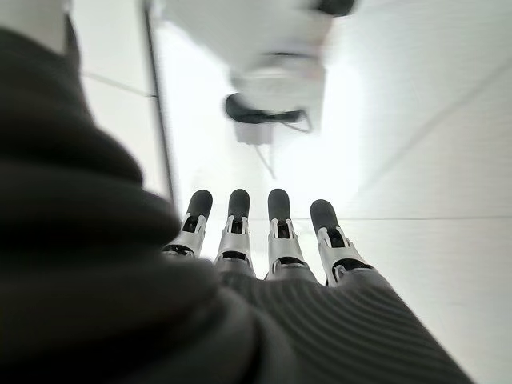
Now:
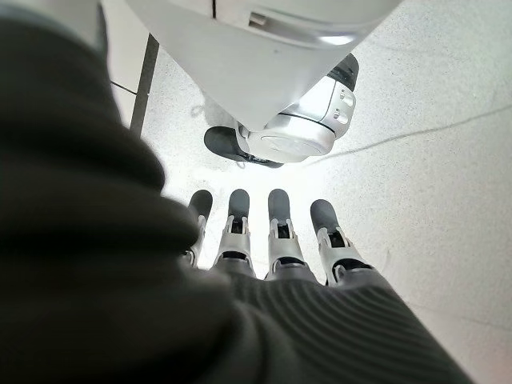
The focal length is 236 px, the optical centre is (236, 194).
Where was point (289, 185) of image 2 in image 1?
[319, 136]
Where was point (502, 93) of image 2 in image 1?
out of view
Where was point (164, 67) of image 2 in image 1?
[164, 66]
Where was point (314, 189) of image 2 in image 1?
[349, 131]
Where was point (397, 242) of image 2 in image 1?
[470, 161]
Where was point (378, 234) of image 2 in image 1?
[443, 159]
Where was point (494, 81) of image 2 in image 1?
out of view
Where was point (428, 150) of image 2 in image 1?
[470, 42]
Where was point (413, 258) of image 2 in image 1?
[496, 174]
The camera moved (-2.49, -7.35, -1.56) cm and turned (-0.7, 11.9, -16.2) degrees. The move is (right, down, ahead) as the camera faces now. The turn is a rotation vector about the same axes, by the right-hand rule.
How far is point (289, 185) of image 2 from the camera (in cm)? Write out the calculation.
Match in image 1: (319, 136)
Lens distortion: small
Corrected for the turn = (319, 136) rotated by (0.7, -11.9, 16.2) degrees = (280, 154)
Disparity in y = 154 - 185 = -31 px
Pixels from centre = 154 - 194 = -40 px
Depth = (focal length * move down - pixels from centre * move ahead) / disparity = (236 * (-7.35) - (-40) * (-1.56)) / (-31) = (-1734.6 - 62.4) / (-31) = -1797 / (-31) = 58.0 cm
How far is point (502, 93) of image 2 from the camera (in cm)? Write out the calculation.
Match in image 1: out of view, so can't triangulate
Depth by eye ≈ 48.0 cm
